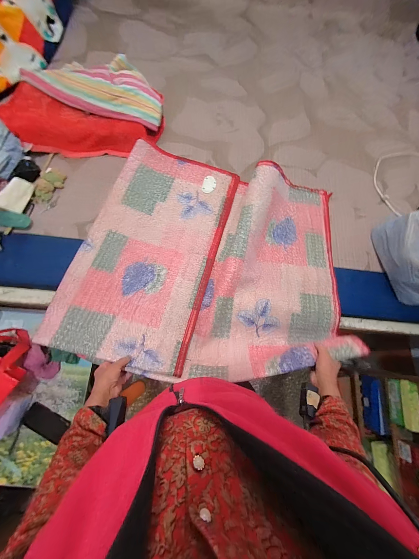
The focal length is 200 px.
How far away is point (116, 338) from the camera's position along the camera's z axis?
61.9cm

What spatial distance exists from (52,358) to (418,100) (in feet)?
7.351

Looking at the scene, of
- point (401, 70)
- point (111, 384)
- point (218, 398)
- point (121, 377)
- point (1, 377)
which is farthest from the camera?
point (401, 70)

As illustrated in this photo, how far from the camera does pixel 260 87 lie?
1.088 m

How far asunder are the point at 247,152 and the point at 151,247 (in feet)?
2.074

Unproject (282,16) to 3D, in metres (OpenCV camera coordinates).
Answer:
(0.460, -1.653, 1.259)

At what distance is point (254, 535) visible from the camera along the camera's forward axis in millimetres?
153

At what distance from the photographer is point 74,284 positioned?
0.674 metres

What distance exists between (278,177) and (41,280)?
99.8 cm

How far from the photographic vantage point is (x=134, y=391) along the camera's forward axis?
1252 mm

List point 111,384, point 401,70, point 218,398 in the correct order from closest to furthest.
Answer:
point 218,398
point 111,384
point 401,70

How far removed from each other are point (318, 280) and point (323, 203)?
14.30 inches

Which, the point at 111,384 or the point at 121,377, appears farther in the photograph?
the point at 121,377

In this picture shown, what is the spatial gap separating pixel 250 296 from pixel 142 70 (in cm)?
131.0

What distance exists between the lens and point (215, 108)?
99.6 cm

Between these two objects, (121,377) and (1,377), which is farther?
(1,377)

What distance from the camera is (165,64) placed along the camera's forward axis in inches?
42.93

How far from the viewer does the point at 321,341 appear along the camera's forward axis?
59.2cm

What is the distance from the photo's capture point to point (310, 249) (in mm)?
792

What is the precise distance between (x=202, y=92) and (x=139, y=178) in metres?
0.631

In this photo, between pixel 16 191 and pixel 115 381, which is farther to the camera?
pixel 16 191

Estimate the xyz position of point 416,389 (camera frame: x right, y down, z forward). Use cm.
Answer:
(84.1, 44.8, 81.5)

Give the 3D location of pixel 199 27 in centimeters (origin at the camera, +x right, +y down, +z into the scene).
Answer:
(-5.9, -149.7, 119.0)
